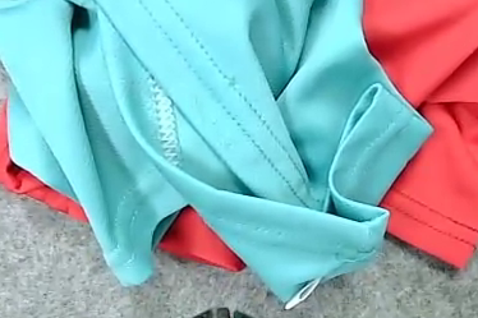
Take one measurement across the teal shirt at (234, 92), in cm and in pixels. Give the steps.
Real span ~ 12.3 cm
Endpoints: (39, 178), (362, 36)
Span in pixels = sqrt((362 - 39)**2 + (178 - 36)**2) = 353 px
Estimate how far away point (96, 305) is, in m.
0.251
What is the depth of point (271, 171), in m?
0.197
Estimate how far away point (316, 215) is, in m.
0.194
